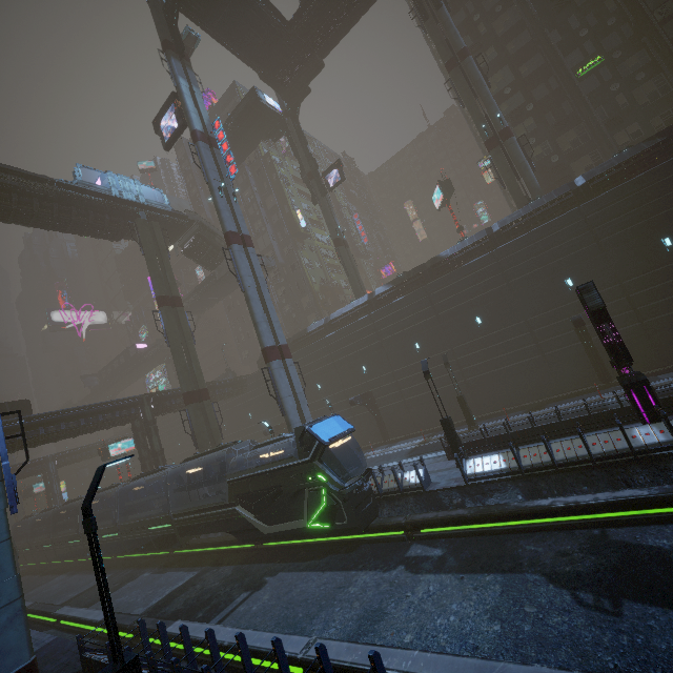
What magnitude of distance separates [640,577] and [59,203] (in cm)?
4131

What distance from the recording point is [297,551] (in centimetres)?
1691

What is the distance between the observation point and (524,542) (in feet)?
35.8

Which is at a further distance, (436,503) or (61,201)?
(61,201)

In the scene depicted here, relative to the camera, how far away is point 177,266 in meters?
68.6

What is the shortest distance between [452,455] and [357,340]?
56.6 feet

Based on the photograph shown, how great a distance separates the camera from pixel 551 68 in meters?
33.2

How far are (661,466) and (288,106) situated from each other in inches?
1856

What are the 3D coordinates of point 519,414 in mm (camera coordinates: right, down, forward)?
(12551, 5358, 23016)

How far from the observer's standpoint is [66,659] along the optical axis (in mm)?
12023

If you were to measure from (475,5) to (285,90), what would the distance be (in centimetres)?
2183

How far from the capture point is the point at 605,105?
29.9m

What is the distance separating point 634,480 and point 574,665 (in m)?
7.07

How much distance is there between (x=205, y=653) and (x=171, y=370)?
2130 inches

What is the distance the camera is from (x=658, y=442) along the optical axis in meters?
11.2

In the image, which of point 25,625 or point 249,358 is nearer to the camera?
point 25,625

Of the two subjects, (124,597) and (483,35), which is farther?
(483,35)

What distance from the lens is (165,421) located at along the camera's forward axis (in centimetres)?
5456

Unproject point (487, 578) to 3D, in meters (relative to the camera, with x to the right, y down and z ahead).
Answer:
(4.42, 7.10, 9.85)

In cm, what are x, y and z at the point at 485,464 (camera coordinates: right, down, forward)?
(639, 549, 1446)

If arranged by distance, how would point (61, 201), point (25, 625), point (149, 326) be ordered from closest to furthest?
point (25, 625)
point (61, 201)
point (149, 326)

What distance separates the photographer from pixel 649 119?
2950 centimetres

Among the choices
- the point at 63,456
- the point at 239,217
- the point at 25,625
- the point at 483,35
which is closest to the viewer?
the point at 25,625
